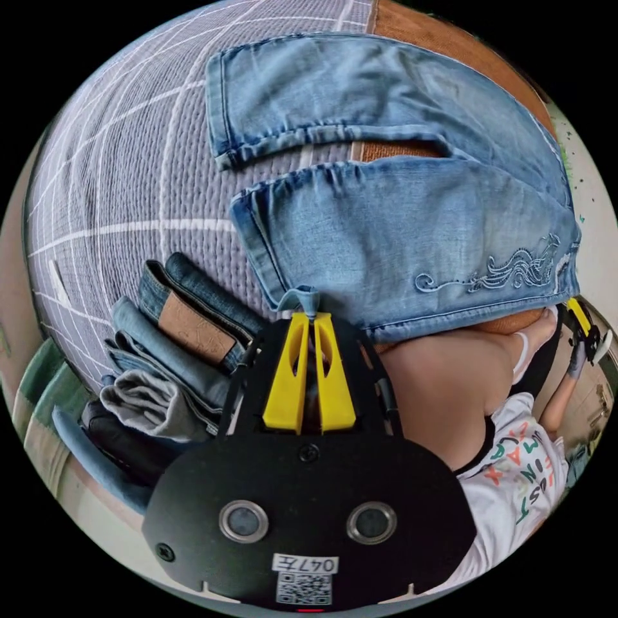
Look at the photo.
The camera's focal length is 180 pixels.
The camera is separated from the spot at pixel (203, 348) by 22.5 centimeters.
The spot at pixel (210, 340) and the spot at pixel (194, 353) sit about 4.2 centimeters from each other.
Seen from the camera, the spot at pixel (194, 353) lies at a depth of 22.8 centimeters.
The distance from the spot at pixel (204, 221) to the spot at pixel (241, 181) is 6.8 centimeters.
Seen from the camera, the spot at pixel (204, 221) lies at a depth of 18.6 centimeters.
Measured from the camera, the farther of the spot at pixel (241, 181) and the spot at pixel (170, 333) is the spot at pixel (170, 333).
